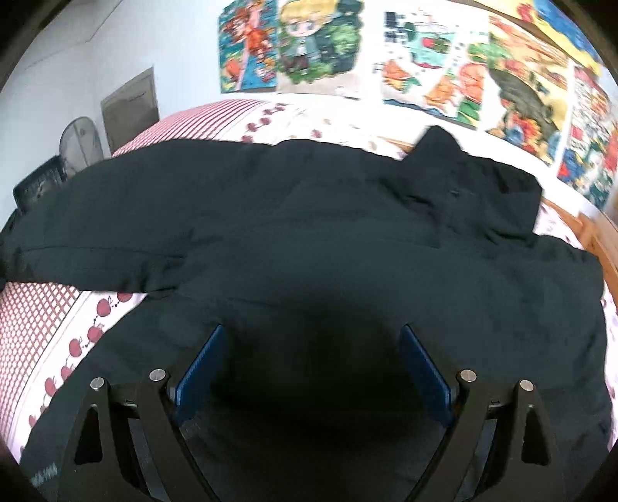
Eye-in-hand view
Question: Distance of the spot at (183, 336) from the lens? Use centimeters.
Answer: 14.4 cm

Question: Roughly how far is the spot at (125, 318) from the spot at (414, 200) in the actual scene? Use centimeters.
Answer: 33.3 cm

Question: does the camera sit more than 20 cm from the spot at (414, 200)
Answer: Yes

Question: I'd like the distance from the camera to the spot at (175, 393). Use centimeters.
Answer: 6.3 cm

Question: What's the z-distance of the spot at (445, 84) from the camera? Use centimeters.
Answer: 39.7 cm

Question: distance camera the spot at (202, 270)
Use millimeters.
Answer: 183 mm

